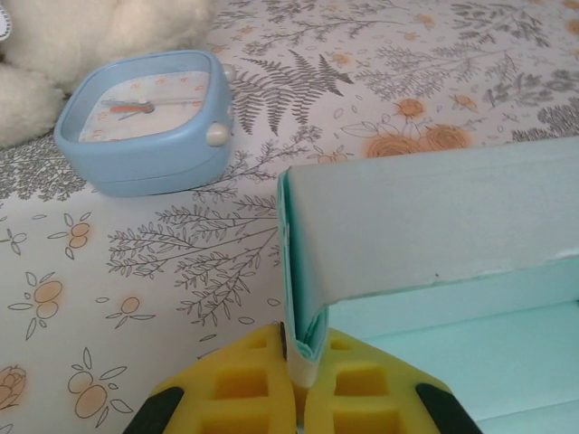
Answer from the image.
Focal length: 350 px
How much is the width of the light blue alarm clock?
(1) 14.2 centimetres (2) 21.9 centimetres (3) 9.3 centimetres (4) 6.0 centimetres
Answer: (3) 9.3 centimetres
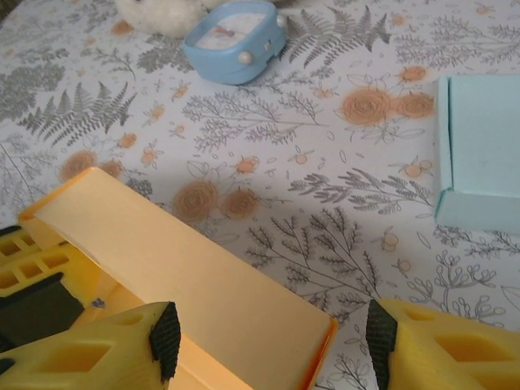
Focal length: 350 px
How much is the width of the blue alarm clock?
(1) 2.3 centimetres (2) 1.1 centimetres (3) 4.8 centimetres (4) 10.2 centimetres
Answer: (4) 10.2 centimetres
